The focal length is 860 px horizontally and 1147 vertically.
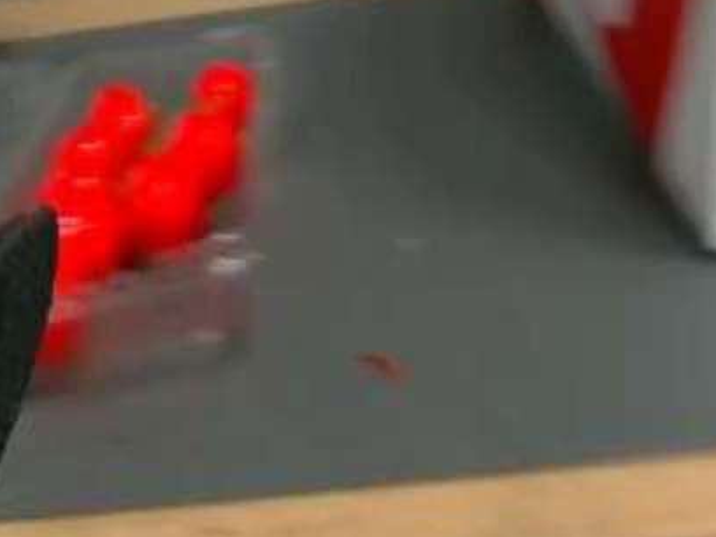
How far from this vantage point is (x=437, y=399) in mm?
238

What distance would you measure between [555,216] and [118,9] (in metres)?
0.43

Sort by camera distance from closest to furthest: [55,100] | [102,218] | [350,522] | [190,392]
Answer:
1. [350,522]
2. [190,392]
3. [102,218]
4. [55,100]

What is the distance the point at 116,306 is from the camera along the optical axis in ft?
0.82

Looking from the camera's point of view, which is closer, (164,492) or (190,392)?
(164,492)

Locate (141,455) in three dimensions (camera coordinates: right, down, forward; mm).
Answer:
(-59, 38, 233)

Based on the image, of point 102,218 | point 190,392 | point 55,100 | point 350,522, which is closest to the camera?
point 350,522

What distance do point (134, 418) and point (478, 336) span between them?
102 millimetres

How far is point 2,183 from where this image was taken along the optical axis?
32.6 centimetres

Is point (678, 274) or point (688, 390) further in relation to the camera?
point (678, 274)

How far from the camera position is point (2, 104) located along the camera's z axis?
404mm

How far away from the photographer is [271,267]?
0.30 m

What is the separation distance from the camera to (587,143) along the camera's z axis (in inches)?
13.83

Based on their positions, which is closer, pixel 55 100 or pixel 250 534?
pixel 250 534

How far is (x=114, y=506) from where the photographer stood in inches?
8.66

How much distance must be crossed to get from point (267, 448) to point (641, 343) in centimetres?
10.8

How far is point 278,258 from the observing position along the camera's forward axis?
30.8 centimetres

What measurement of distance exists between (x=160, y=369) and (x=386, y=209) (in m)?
0.10

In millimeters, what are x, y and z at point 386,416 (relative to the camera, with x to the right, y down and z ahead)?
(8, 30, 235)

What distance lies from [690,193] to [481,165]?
89mm

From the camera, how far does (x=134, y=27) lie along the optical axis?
583mm

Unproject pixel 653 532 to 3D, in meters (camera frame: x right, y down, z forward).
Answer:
(0.066, 0.044, 0.194)

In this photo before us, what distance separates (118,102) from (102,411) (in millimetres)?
151
